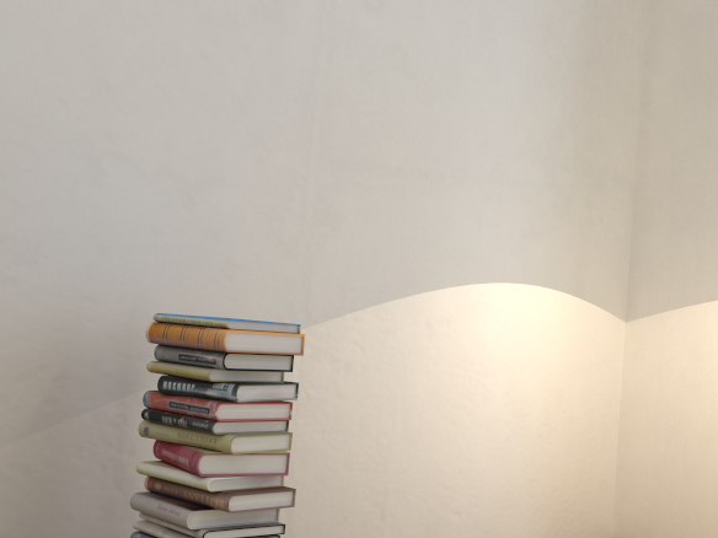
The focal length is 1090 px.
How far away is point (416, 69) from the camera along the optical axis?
10.1 feet

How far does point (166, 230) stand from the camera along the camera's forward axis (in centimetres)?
250

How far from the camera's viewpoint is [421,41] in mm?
3085

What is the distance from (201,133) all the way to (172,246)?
272 millimetres

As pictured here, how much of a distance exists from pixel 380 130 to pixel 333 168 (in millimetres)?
208

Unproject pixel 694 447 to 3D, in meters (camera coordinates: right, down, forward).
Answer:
(1.15, 0.62, 3.69)

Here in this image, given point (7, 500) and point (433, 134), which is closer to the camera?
point (7, 500)

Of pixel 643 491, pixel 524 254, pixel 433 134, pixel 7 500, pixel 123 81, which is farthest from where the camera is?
pixel 643 491

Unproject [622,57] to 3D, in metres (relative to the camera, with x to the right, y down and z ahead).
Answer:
(0.95, -0.77, 3.87)

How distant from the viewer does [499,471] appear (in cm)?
340

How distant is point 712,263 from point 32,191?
2.37 metres

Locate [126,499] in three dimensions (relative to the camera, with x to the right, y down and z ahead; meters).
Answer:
(-0.50, 0.50, 2.45)

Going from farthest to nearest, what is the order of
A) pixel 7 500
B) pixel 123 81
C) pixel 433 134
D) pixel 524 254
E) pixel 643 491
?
pixel 643 491 > pixel 524 254 > pixel 433 134 > pixel 123 81 > pixel 7 500

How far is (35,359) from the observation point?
2282 millimetres

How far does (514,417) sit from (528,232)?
590 mm

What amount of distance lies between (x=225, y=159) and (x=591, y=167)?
1596 mm

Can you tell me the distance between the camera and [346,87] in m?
2.88

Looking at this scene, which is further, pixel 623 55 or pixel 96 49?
pixel 623 55

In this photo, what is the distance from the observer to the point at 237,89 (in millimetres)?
2627

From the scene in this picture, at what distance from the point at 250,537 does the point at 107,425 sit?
18.7 inches

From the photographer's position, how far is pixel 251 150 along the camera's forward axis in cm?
266

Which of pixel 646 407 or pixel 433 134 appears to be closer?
pixel 433 134

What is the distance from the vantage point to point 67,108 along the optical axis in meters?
2.31
